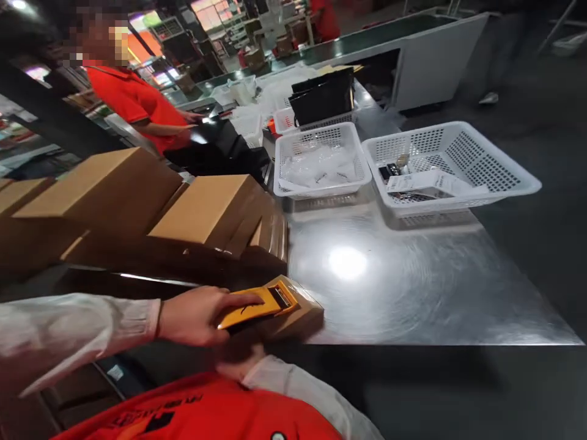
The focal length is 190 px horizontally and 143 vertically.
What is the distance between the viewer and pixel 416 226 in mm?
562

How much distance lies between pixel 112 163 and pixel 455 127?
0.880 metres

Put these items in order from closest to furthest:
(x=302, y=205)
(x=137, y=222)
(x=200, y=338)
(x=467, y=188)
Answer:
(x=200, y=338) → (x=137, y=222) → (x=467, y=188) → (x=302, y=205)

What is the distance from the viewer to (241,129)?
4.099 feet

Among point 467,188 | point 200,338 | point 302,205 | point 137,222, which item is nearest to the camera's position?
point 200,338

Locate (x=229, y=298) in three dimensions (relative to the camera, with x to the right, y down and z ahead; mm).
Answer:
(-89, 144, 268)

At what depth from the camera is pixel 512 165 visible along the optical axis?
0.459 m

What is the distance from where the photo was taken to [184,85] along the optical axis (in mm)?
2041

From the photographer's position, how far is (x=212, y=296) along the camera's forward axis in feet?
0.856

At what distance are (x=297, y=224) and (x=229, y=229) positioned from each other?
1.135ft

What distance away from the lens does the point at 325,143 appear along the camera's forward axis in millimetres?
784

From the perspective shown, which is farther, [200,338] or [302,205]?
[302,205]

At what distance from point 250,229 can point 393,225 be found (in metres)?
0.431

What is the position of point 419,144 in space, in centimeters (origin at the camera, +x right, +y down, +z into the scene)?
(42.9, -34.1, 66.5)

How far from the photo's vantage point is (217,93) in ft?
5.292

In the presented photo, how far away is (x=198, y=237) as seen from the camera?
11.94 inches

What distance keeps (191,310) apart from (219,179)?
31.3 centimetres

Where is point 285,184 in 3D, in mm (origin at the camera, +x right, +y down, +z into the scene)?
(-26, -163, 665)

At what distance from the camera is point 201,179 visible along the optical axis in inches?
16.78

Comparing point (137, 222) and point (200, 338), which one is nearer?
point (200, 338)

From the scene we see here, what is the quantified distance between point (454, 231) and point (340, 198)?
0.344 metres

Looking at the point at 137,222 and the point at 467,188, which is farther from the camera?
the point at 467,188

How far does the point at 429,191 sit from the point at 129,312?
72.4cm
